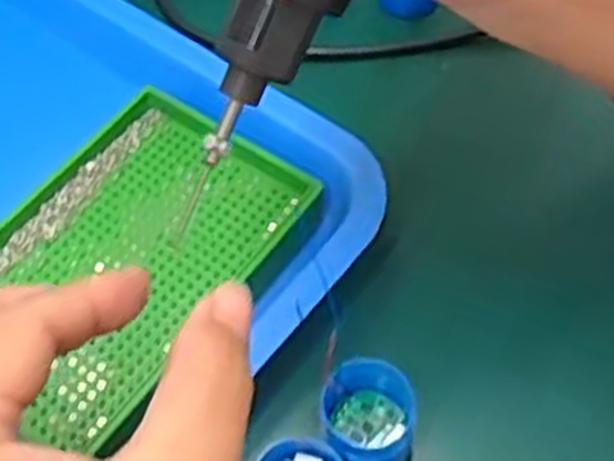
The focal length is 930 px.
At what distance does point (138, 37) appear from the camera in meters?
0.395

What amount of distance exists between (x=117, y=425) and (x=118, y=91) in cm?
16.8

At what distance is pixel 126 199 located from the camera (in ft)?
1.178

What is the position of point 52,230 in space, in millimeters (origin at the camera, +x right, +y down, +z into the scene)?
(-97, 0, 351)

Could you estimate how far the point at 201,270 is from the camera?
1.122ft

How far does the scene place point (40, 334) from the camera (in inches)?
8.28

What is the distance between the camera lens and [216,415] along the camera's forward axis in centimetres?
19.7

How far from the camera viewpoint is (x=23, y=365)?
7.95 inches

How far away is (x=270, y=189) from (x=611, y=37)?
0.151m

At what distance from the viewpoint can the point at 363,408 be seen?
1.045 ft

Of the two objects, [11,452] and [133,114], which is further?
[133,114]

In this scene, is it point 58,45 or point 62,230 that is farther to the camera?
point 58,45

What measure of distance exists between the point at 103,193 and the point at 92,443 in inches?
3.93

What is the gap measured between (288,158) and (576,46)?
5.28 inches

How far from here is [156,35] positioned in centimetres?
39.3

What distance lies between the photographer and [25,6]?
1.465ft

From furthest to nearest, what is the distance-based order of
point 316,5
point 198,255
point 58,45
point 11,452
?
1. point 58,45
2. point 198,255
3. point 316,5
4. point 11,452

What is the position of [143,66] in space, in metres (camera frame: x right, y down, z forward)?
(-0.073, -0.072, 0.402)

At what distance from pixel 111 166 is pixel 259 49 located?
17.2 cm

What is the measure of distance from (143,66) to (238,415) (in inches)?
9.31

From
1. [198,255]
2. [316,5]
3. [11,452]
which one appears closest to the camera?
[11,452]

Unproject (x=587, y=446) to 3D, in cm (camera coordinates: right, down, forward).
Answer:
(10.4, 7.9, 36.7)

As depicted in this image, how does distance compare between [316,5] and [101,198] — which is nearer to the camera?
[316,5]
